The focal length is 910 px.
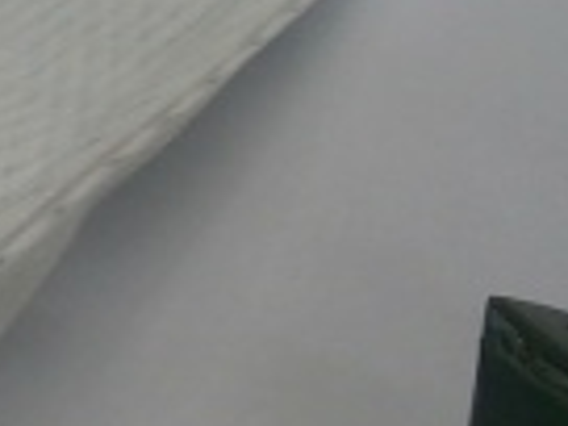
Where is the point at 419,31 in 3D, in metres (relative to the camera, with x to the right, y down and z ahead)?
(0.028, -0.039, 0.210)

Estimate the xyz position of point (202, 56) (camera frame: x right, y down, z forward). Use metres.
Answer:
(-0.018, -0.033, 0.198)

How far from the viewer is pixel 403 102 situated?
20.0cm

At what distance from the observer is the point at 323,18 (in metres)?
0.21

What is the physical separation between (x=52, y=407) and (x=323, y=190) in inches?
2.72

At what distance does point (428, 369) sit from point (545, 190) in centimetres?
4.6

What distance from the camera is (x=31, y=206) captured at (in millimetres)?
171

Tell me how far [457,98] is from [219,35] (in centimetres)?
5.1

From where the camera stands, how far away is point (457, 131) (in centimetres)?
19.7

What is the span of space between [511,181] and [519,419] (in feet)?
0.34

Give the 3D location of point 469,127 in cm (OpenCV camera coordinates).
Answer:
(3.6, -1.7, 19.7)

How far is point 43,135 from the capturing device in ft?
0.61

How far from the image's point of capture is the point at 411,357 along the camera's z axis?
17.0 cm

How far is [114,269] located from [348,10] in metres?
0.08

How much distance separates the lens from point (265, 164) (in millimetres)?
190

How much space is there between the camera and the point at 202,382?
0.16 meters

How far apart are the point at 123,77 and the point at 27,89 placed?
0.069 ft

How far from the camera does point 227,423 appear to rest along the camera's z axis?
161mm
